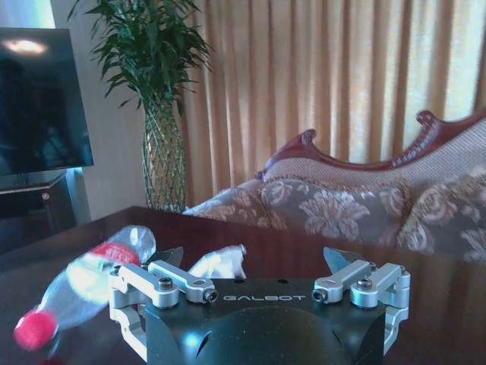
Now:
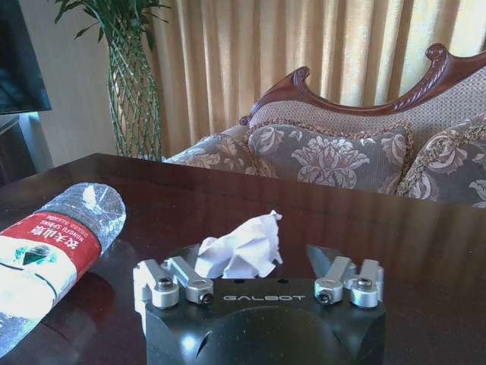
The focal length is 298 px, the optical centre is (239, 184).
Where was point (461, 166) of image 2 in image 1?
[452, 218]
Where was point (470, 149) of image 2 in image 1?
[459, 203]
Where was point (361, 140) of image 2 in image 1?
[362, 194]
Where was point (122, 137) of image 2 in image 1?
[151, 189]
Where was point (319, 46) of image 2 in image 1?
[327, 110]
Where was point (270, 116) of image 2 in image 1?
[281, 172]
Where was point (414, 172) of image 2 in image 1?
[411, 223]
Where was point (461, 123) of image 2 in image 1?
[451, 179]
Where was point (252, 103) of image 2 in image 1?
[267, 159]
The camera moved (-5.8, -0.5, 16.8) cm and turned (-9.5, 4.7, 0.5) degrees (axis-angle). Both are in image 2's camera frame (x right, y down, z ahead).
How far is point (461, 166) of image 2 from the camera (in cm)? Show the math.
Same point in image 1: (452, 218)
Lens distortion: small
With the camera's turn undone = (452, 218) rotated by (9.5, -4.7, -0.5) degrees = (416, 166)
Disparity in x = 416 − 461 = -45 px
Pixels from centre = 416 − 239 = 177 px
Depth = (focal length × move right − pixels from centre × move ahead) / disparity = (298 × (-5.8) − 177 × 16.8) / (-45) = (-1728.4 − 2973.6) / (-45) = -4702 / (-45) = 104.5 cm
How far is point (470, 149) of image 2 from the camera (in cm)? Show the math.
Same point in image 1: (459, 203)
Lens distortion: small
With the camera's turn undone = (459, 203) rotated by (9.5, -4.7, -0.5) degrees = (424, 152)
Disparity in x = 424 − 470 = -46 px
Pixels from centre = 424 − 239 = 185 px
Depth = (focal length × move right − pixels from centre × move ahead) / disparity = (298 × (-5.8) − 185 × 16.8) / (-46) = (-1728.4 − 3108) / (-46) = -4836.4 / (-46) = 105.1 cm
